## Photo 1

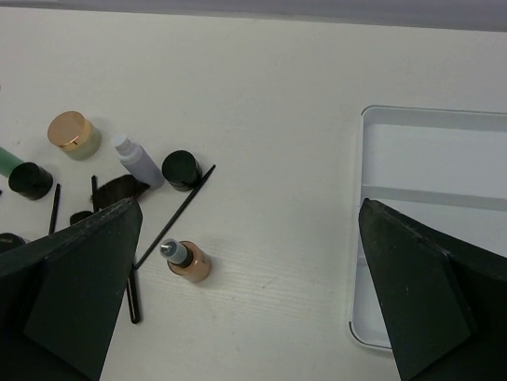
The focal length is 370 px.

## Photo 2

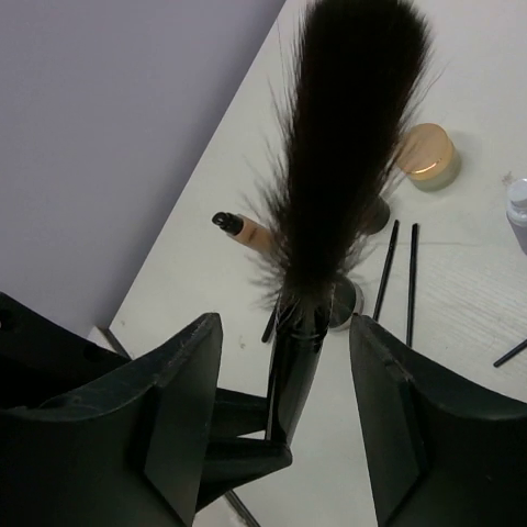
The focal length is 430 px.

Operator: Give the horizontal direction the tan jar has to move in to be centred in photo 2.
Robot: left
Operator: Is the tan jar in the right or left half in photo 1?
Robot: left
